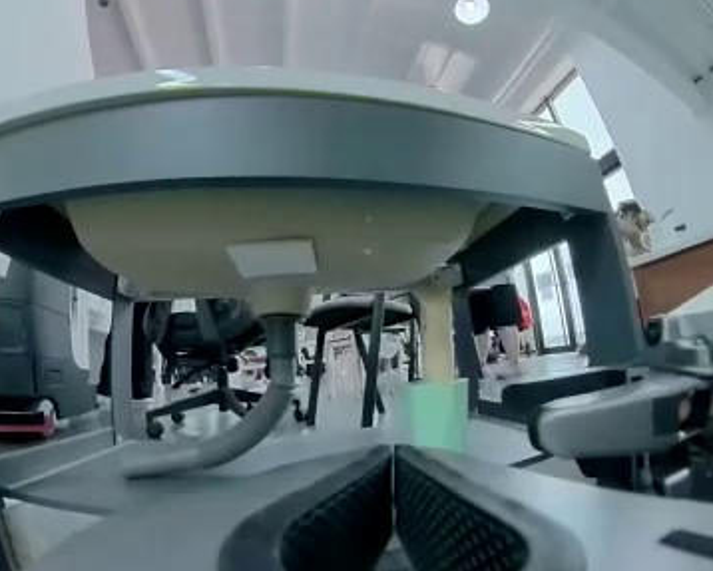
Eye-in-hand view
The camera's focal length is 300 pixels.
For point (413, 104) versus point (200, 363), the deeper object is point (200, 363).
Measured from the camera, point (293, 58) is 5.14 m away.
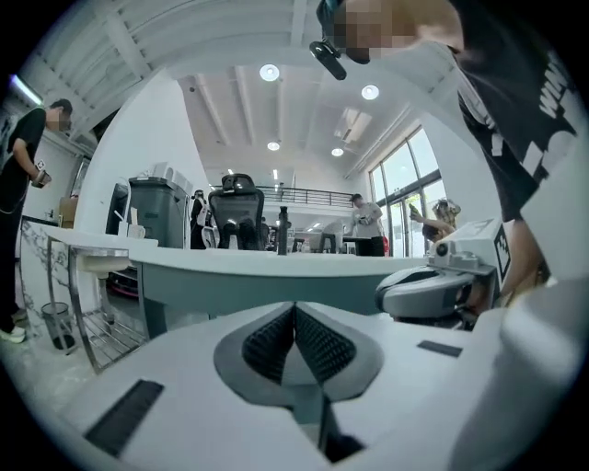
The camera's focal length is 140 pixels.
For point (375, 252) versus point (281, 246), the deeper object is point (375, 252).
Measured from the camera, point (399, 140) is 3.73 m away.
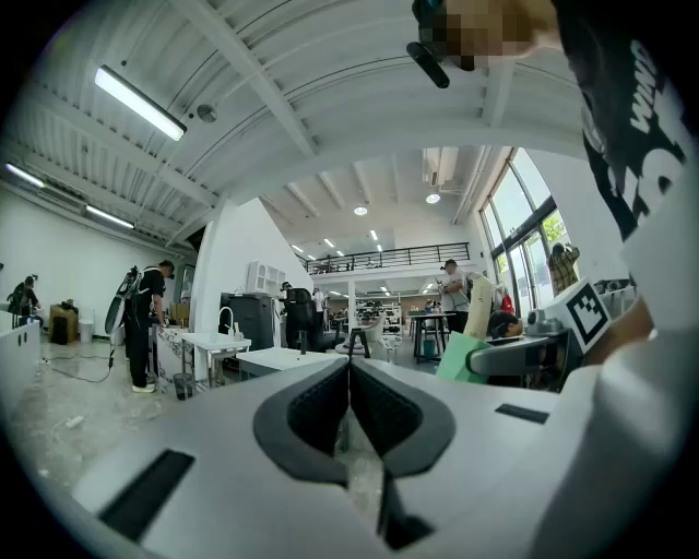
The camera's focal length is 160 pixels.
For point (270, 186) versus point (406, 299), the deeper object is point (406, 299).
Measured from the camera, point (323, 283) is 7.01 m away.
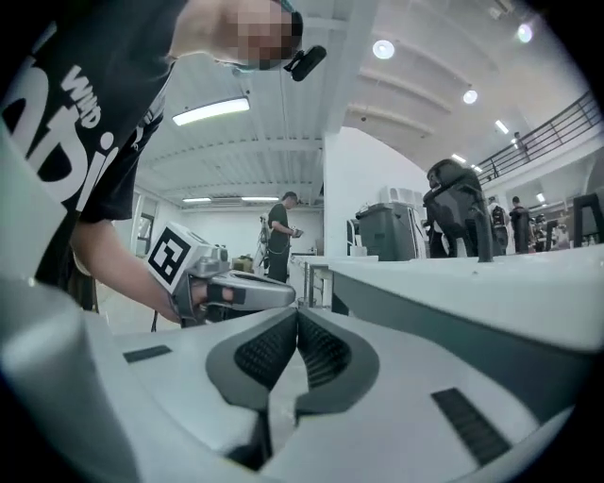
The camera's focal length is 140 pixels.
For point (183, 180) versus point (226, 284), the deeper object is point (183, 180).
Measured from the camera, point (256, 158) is 2.60 m away.
